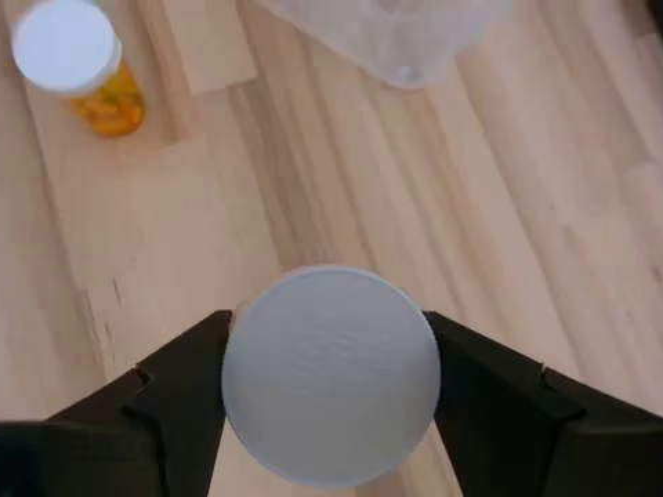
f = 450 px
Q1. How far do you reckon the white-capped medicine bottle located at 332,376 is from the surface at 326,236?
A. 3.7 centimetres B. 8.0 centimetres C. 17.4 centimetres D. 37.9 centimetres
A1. C

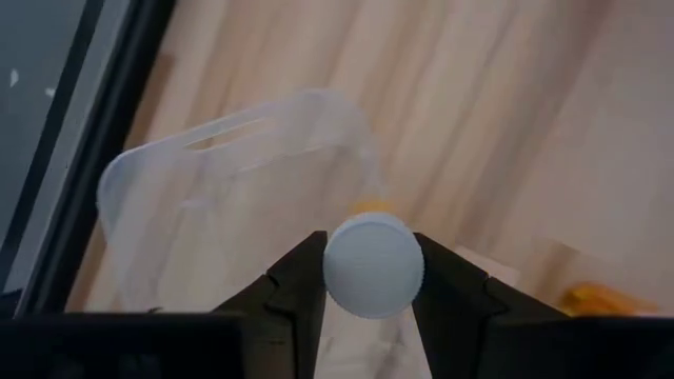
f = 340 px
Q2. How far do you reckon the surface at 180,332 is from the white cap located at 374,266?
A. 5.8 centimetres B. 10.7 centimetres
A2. A

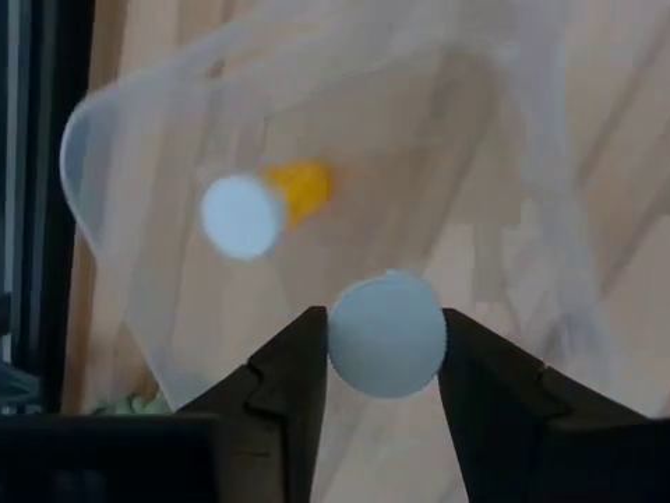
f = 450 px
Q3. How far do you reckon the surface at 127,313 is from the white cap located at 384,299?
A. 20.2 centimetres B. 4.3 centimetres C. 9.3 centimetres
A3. A

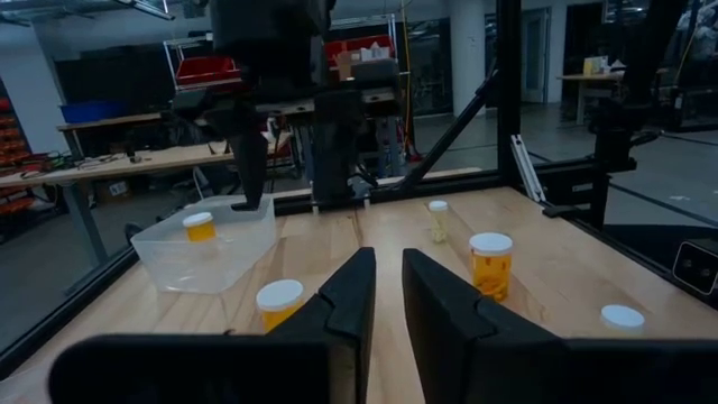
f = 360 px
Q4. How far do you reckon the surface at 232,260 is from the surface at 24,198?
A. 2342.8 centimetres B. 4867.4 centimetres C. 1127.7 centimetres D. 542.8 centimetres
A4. D

